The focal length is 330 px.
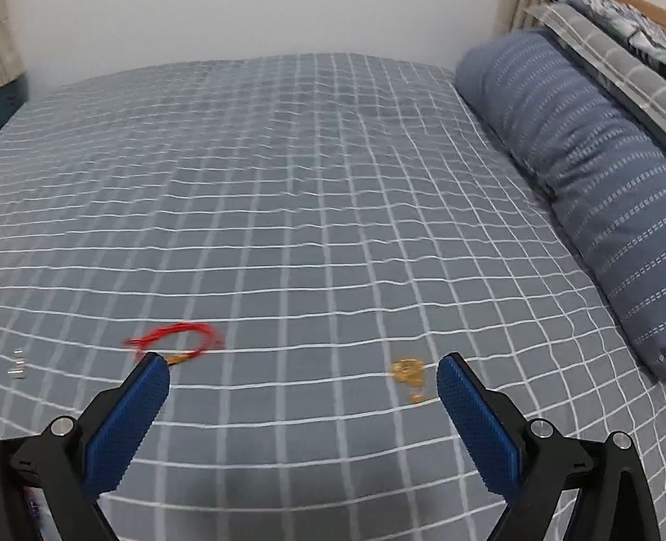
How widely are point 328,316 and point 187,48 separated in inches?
37.11

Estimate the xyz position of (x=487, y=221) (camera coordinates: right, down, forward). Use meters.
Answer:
(0.244, -0.075, 0.480)

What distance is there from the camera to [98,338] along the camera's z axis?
27.9 centimetres

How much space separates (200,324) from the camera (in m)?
0.31

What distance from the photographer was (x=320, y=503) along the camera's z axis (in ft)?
0.68

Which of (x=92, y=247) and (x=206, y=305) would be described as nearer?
(x=206, y=305)

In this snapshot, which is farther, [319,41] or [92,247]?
[319,41]

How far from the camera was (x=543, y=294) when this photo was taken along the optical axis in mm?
372

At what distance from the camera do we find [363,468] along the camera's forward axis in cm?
23.1

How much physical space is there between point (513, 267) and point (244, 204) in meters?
0.39

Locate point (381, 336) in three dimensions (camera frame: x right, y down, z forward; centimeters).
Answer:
(4.8, 6.5, 32.1)

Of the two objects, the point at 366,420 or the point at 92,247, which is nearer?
the point at 366,420

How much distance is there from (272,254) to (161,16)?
2.949ft

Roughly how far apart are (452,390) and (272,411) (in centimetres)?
19.7

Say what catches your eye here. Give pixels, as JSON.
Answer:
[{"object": "blue striped pillow", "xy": [612, 216]}, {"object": "earrings", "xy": [18, 366]}, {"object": "red string bracelet", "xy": [177, 340]}]

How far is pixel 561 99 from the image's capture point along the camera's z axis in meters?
0.44

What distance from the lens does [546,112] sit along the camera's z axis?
1.552 ft

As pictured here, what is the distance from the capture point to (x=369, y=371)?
0.959 ft
